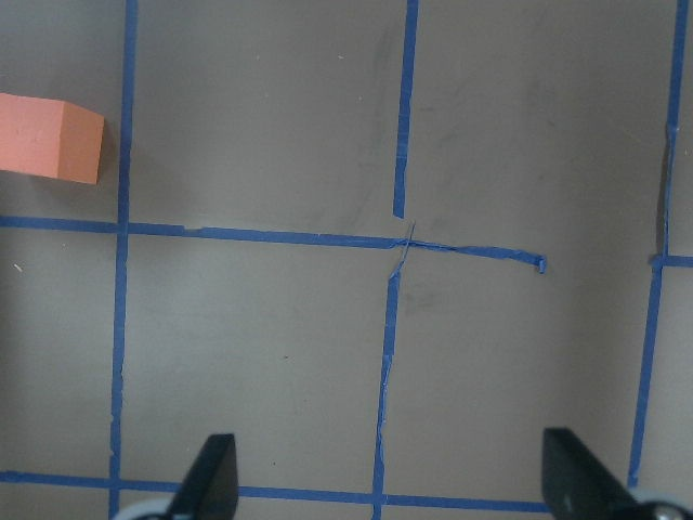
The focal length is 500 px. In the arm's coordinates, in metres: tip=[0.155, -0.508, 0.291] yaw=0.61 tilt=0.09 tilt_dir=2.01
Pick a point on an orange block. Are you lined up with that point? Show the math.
Orange block: pixel (49, 135)
Spot straight below the gripper: (360, 322)
Error right in the image ≈ -0.235 m
Error up in the image ≈ 0.154 m
Image right, in the arm's axes = (cos(yaw), sin(yaw)) = (cos(0.61), sin(0.61)) = (0.820, 0.573)
Image up, in the arm's axes = (-sin(yaw), cos(yaw)) = (-0.573, 0.820)
Move = error right · image right + error up · image up = -0.235 · (0.820, 0.573) + 0.154 · (-0.573, 0.820) = (-0.281, -0.008) m
New position = tip + move = (0.155, -0.508) + (-0.281, -0.008) = (-0.126, -0.516) m
Length of the move = √((-0.281)² + (-0.008)²) = 0.281 m
Lined up (within 0.02 m)? 0.281 ≥ 0.02, so no
